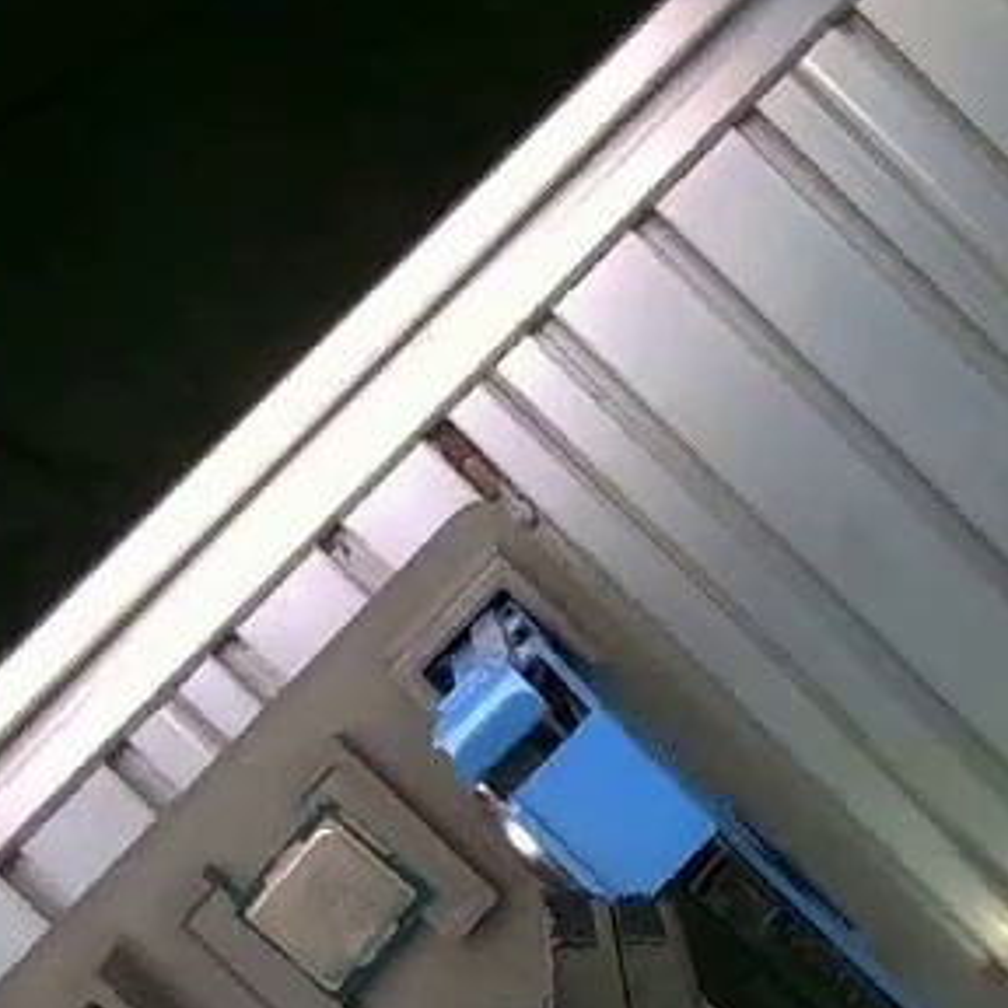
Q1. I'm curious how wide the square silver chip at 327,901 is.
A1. approximately 35mm

